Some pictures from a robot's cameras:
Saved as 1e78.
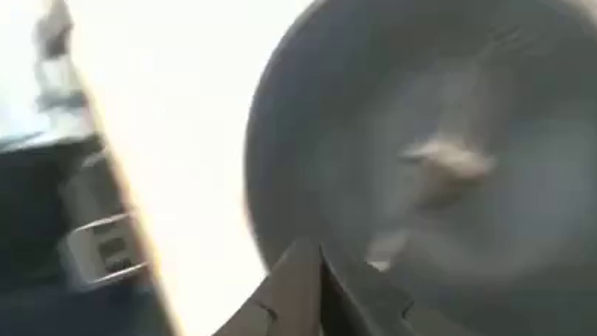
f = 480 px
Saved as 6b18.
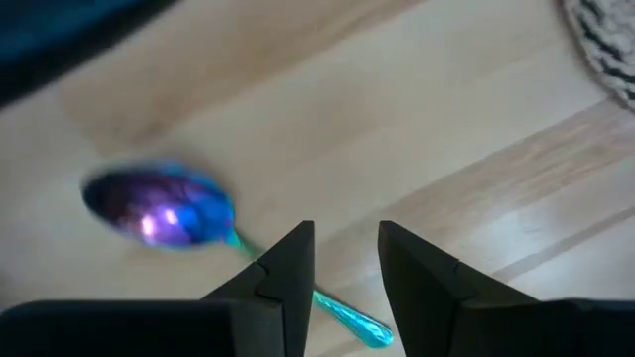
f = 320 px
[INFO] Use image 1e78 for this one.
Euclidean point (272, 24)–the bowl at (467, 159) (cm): 14.4
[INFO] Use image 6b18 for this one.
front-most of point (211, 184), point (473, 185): point (211, 184)
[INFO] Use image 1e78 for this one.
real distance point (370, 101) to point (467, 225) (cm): 6.5
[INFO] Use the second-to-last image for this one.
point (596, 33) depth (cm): 18.2
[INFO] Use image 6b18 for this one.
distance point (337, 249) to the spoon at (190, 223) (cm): 8.3
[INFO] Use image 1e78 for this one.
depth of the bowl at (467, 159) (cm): 19.8
